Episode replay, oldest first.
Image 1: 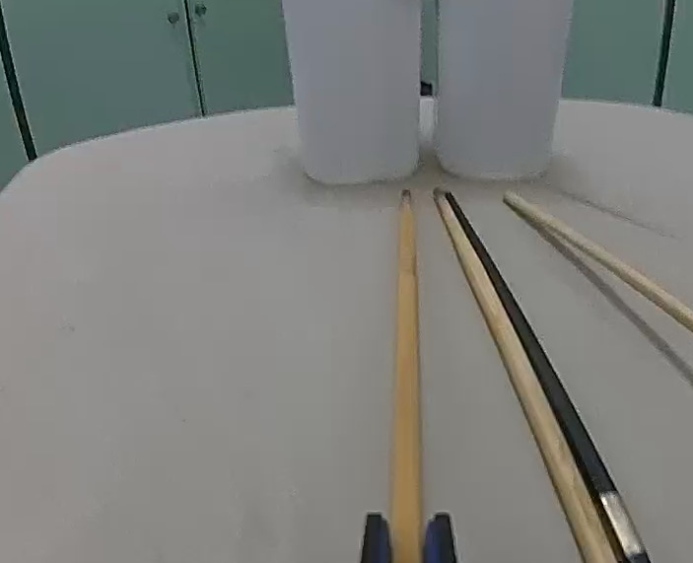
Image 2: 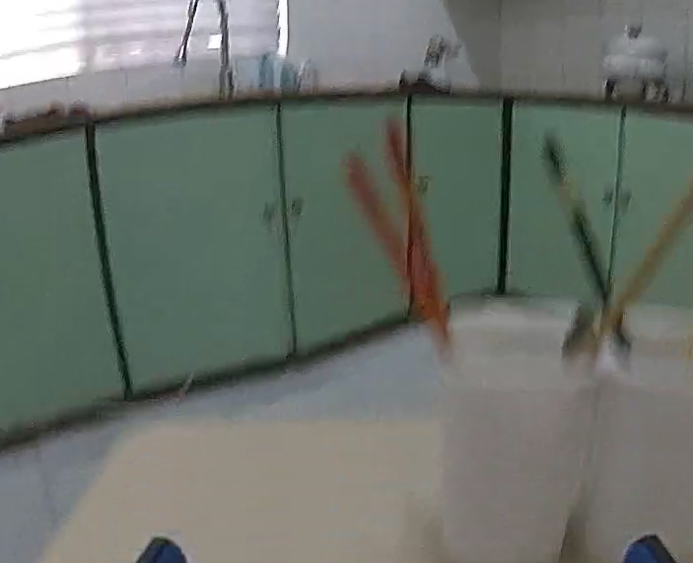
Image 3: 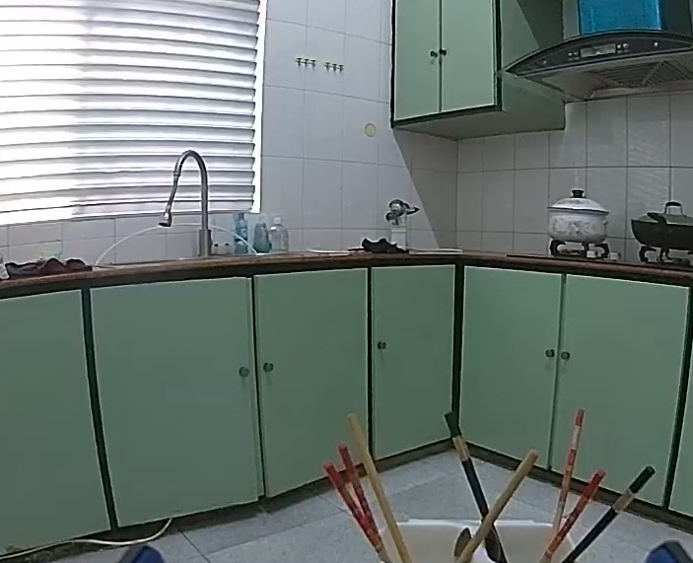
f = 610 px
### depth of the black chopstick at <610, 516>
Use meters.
0.360 m

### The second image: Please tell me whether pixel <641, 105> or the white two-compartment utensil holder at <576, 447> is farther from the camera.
pixel <641, 105>

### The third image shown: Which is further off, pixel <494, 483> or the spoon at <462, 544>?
pixel <494, 483>

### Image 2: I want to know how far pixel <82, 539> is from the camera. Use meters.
0.323 m

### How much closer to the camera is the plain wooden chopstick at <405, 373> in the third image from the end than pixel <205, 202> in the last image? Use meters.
1.953 m

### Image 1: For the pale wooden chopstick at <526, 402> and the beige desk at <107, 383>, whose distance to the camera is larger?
the beige desk

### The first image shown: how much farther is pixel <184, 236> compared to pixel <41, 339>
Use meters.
0.061 m

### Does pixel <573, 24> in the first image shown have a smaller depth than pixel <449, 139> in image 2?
yes

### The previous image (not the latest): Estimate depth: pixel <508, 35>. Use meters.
2.645 m

